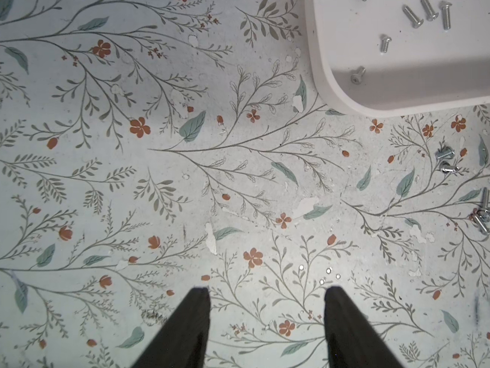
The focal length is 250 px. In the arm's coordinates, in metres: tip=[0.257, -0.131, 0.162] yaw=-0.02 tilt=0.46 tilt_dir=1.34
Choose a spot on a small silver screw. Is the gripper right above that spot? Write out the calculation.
Small silver screw: at (429, 9)
Spot straight below the gripper: (257, 209)
Error right in the image ~ 0.175 m
Error up in the image ~ 0.188 m
Image right, in the arm's axes = (cos(yaw), sin(yaw)) = (cos(-0.02), sin(-0.02)) = (1.000, -0.020)
Image up, in the arm's axes = (-sin(yaw), cos(yaw)) = (0.020, 1.000)
Move = error right * image right + error up * image up = 0.175 * (1.000, -0.020) + 0.188 * (0.020, 1.000) = (0.179, 0.184) m
Target = tip + move = (0.257, -0.131) + (0.179, 0.184) = (0.436, 0.053) m
Distance to move = sqrt(0.179**2 + 0.184**2) = 0.257 m
Lined up (within 0.02 m)? 0.257 >= 0.02, so no
